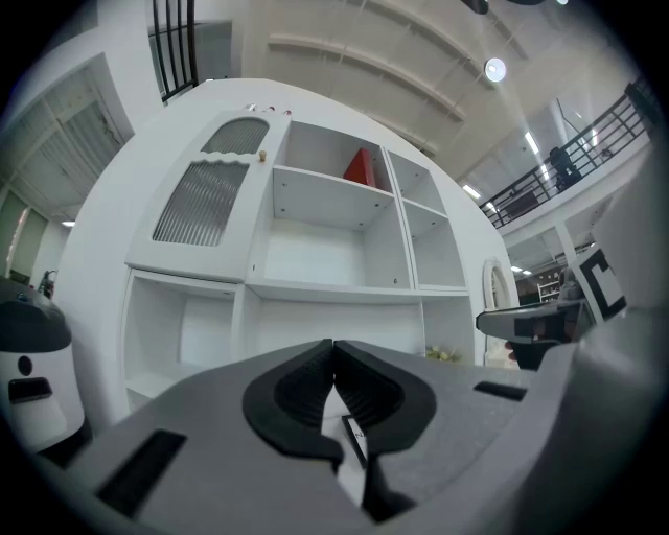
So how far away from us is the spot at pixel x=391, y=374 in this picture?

About 62 mm.

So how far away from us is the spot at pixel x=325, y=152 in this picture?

About 631 mm.

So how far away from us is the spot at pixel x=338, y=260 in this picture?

About 623 mm.

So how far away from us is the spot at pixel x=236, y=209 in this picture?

About 298 mm.

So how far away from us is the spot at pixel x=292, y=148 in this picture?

About 609 mm.

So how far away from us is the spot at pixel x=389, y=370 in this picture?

About 66 mm.

